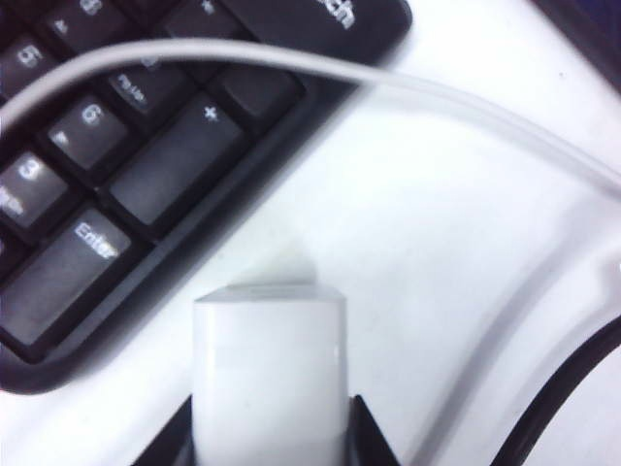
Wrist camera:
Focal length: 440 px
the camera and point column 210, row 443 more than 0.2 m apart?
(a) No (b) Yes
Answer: (a)
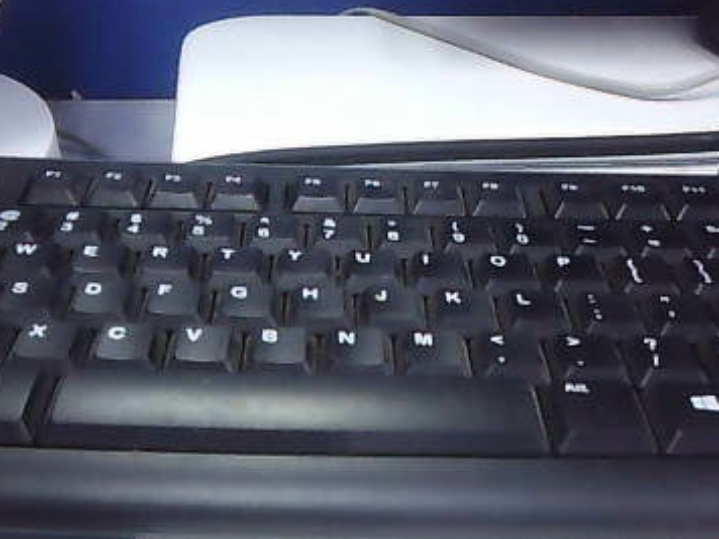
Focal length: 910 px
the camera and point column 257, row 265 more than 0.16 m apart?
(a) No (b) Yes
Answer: (b)
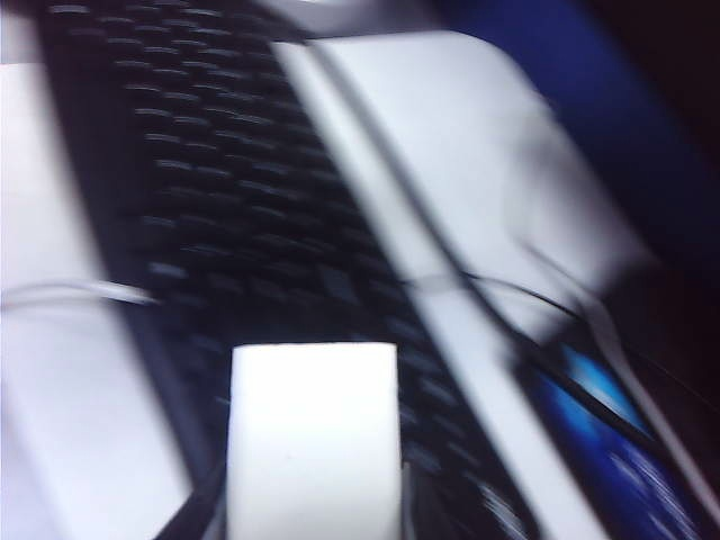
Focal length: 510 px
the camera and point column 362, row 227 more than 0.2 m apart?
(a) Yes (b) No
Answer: (a)
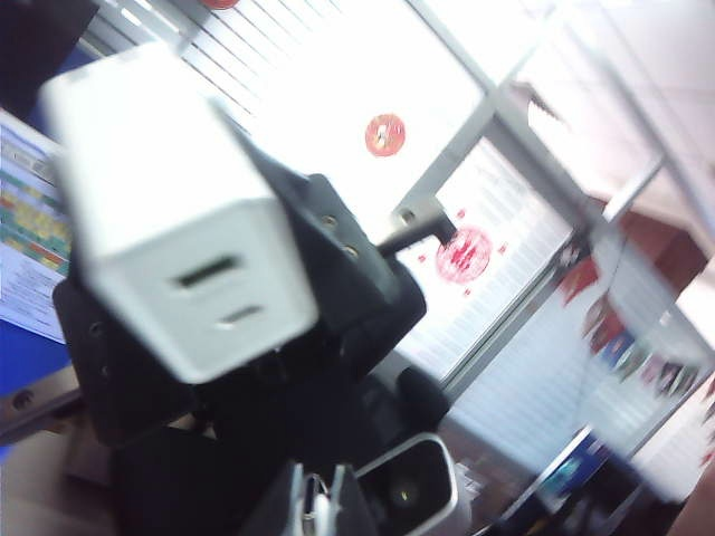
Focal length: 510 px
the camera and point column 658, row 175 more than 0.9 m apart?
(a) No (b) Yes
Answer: (b)
